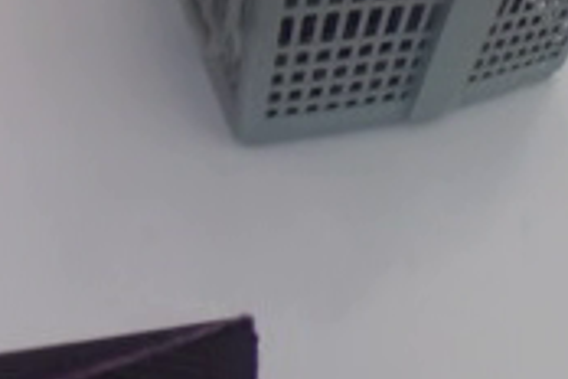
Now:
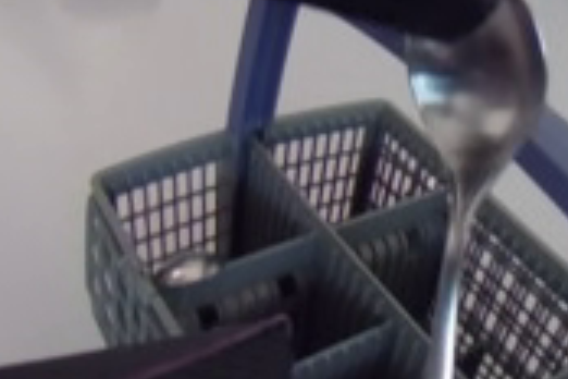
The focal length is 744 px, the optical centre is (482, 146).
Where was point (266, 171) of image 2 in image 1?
out of view
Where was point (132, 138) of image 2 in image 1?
out of view
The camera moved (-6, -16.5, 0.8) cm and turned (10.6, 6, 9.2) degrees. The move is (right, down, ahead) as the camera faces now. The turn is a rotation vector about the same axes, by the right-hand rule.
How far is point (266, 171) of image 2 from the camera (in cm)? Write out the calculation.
Match in image 1: out of view, so can't triangulate
Depth by eye ≈ 30.3 cm
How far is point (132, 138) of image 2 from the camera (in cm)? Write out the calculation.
Match in image 1: out of view, so can't triangulate
Depth by eye ≈ 45.6 cm
